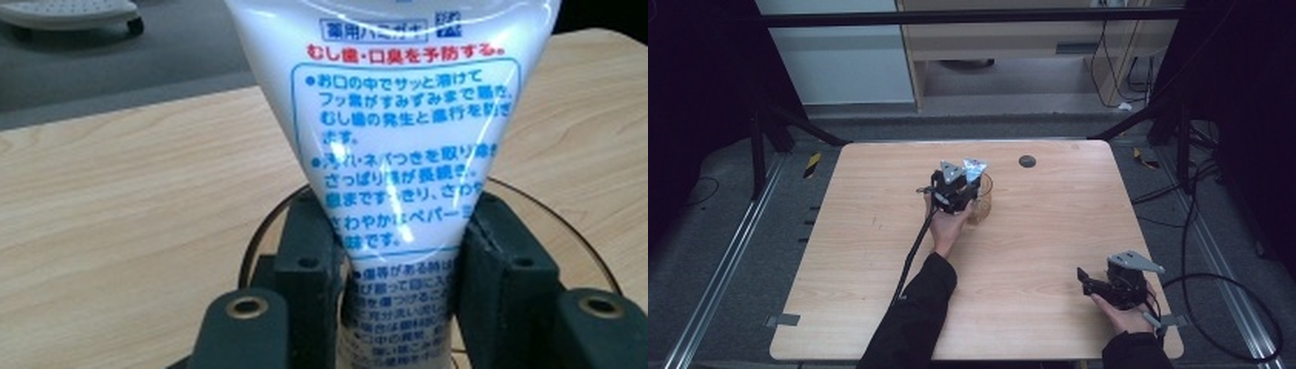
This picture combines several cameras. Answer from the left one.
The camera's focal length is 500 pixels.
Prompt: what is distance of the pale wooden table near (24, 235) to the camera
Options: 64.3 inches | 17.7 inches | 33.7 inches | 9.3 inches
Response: 9.3 inches

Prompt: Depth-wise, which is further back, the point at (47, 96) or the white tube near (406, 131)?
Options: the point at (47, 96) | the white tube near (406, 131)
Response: the point at (47, 96)

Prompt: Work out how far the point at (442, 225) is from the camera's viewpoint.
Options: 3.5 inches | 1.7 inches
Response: 3.5 inches

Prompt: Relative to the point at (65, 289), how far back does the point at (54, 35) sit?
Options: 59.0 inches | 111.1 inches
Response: 59.0 inches

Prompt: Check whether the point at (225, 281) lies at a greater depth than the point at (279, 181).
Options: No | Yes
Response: No

